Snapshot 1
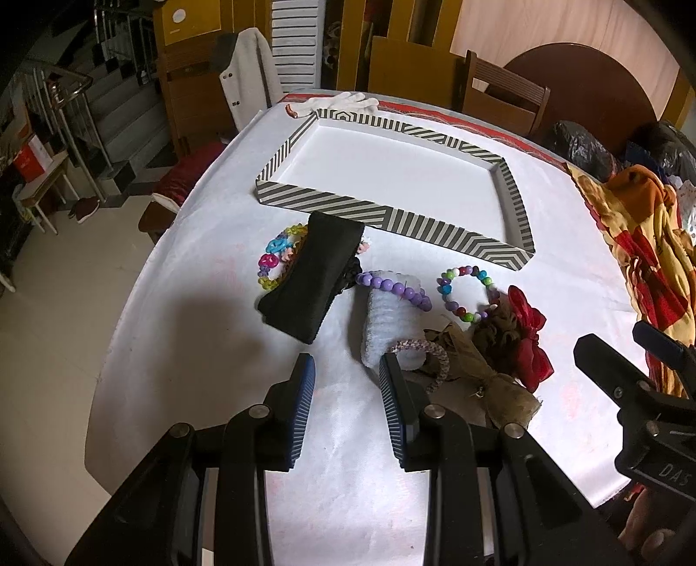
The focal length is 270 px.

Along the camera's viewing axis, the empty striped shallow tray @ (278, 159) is 0.299 meters out.
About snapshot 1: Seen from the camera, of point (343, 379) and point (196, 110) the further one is point (196, 110).
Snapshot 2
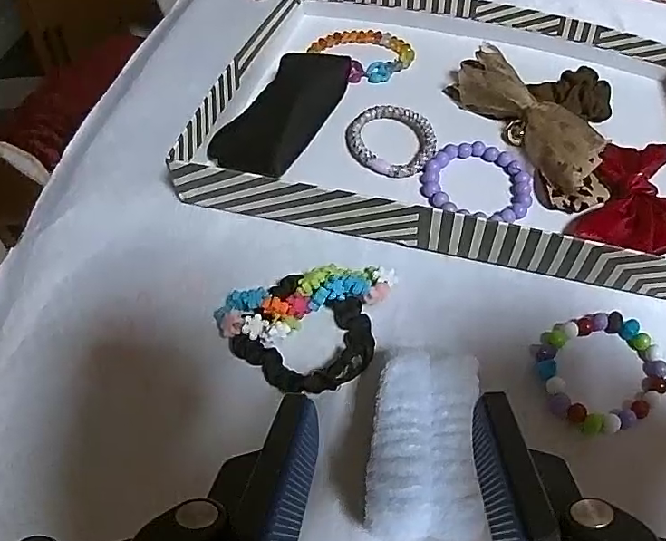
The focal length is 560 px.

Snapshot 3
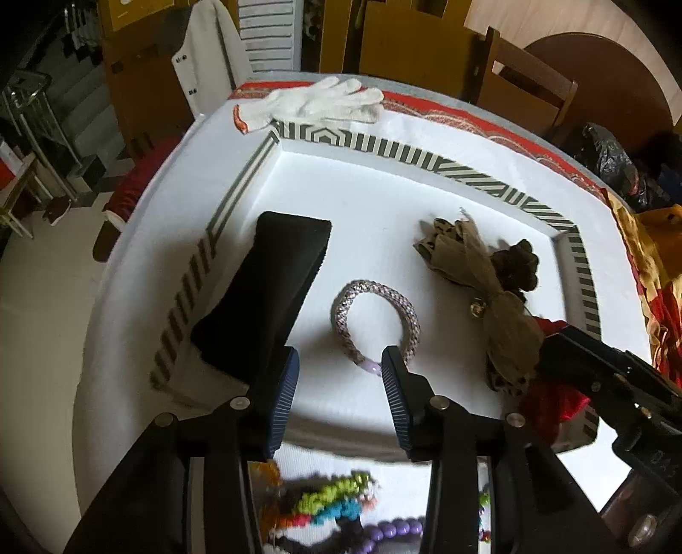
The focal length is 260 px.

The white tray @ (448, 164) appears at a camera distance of 0.200 meters.
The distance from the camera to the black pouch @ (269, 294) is 0.140 meters.
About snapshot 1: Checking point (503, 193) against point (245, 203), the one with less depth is point (245, 203).
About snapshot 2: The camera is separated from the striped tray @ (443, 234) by 0.283 meters.
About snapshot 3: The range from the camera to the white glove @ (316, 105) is 0.258 meters.
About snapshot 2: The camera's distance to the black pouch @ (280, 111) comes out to 0.329 meters.
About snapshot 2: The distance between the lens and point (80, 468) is 0.242 meters.
